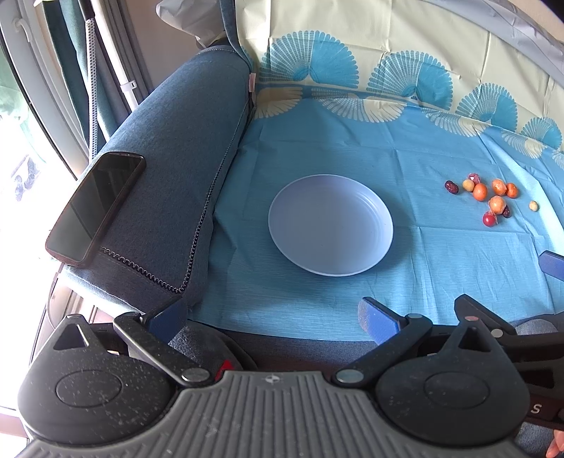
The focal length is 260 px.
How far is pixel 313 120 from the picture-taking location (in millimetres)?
595

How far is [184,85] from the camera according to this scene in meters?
0.434

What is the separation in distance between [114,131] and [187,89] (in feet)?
1.597

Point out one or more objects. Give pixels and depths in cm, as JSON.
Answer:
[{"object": "dark phone", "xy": [97, 205], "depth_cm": 25.1}, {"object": "empty pale lilac plate", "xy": [330, 225], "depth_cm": 41.6}, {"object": "blue sofa armrest", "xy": [176, 168], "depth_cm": 34.1}, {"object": "patterned cloth", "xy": [388, 147], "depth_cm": 52.9}]

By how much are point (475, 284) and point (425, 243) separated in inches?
4.65

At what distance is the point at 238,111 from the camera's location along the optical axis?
1.798 ft

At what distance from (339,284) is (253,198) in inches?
8.41

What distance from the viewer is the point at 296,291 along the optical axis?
35.7 cm

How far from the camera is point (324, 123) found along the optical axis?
0.583 m

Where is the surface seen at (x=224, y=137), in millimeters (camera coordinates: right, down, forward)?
(-98, -191, 481)

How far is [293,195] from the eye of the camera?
0.438 m

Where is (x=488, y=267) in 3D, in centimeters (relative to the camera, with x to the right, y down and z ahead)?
(38.1, 5.8, 34.9)

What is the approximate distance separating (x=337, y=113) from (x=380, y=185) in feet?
0.846

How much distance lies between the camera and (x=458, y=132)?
55.9 cm

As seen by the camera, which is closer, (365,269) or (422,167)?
(365,269)

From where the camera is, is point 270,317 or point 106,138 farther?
point 106,138

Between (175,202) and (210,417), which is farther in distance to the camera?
(175,202)

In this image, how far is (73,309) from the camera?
2.590 ft
